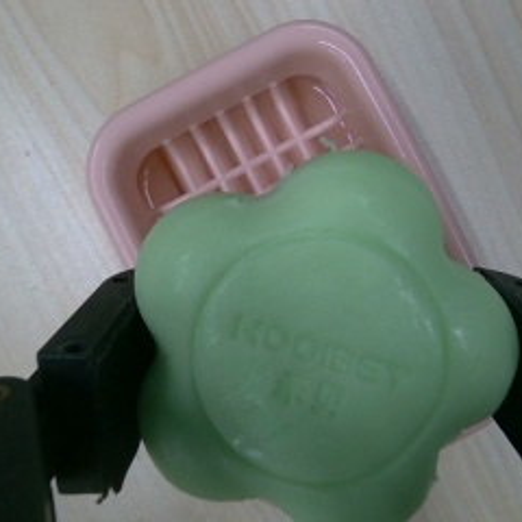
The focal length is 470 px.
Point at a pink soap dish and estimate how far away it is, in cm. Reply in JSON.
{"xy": [288, 101], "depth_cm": 13.7}
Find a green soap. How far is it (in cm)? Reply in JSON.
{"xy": [336, 338], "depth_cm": 6.1}
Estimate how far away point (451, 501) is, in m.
0.16
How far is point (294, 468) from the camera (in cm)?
6.3
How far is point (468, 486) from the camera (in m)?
0.16
